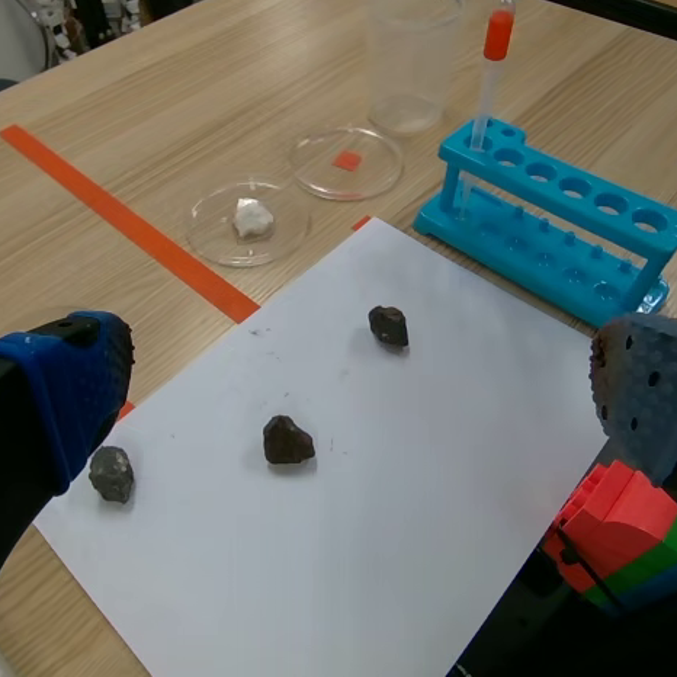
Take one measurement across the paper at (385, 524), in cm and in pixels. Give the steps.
Actual size: about 21.3 cm
Endpoints: (227, 333), (475, 633)
Size in the image = sqrt((475 - 227)^2 + (633 - 333)^2) = 389 px
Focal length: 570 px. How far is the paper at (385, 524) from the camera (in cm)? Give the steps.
Distance = focal length * actual size / size in the image = 570 * 21.3 / 389 = 31.2 cm
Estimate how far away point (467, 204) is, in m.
0.394
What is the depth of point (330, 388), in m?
0.335
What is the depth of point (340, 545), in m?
0.280
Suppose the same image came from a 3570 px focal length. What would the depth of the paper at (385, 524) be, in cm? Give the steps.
Distance = focal length * actual size / size in the image = 3570 * 21.3 / 389 = 195.5 cm
